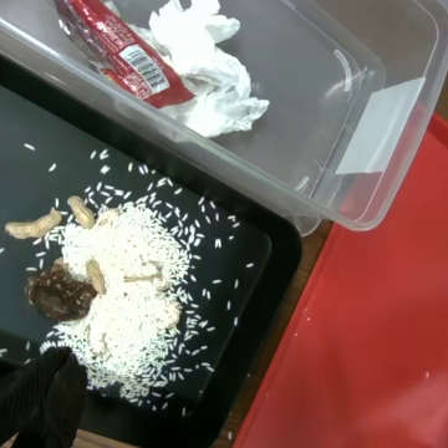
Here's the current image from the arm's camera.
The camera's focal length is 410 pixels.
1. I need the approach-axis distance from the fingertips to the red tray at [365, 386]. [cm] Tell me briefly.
20.7 cm along the approach axis.
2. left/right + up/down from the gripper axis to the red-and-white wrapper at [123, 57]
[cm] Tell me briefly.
Shift 9.5 cm to the left and 5.6 cm up.
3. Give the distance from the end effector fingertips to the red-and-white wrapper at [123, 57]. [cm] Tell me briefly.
22.5 cm from the fingertips.
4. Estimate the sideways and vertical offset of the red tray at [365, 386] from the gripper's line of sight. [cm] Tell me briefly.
Adjust 8.3 cm to the right and 23.5 cm down.
